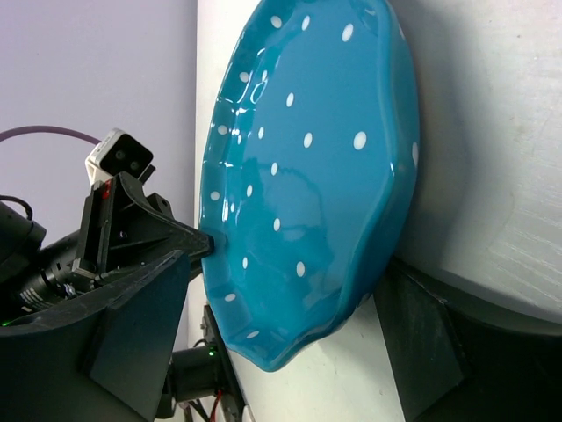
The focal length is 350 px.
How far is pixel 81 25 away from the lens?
0.504 m

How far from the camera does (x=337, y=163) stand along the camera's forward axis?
15.3cm

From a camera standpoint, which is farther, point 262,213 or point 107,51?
point 107,51

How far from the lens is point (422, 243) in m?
0.131

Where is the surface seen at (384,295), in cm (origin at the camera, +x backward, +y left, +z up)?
(-13.1, -4.0, -3.3)

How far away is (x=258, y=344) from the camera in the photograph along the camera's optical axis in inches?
6.82

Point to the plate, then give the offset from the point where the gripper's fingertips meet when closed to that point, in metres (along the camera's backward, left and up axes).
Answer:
(307, 176), offset (-0.025, -0.015, 0.037)

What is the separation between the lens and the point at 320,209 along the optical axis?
16.4 centimetres

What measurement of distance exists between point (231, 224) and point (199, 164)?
35.6cm

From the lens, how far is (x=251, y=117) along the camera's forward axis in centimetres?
24.0

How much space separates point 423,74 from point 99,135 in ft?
1.865

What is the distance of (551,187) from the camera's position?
0.089 metres

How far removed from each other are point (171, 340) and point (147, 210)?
0.157 meters

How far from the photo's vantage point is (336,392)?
0.639 ft

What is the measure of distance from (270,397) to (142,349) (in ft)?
0.764

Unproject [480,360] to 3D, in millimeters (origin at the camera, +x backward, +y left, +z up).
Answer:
(-66, -39, -29)

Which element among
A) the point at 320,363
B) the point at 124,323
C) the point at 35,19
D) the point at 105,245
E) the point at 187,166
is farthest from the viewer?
the point at 187,166

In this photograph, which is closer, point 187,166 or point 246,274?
point 246,274
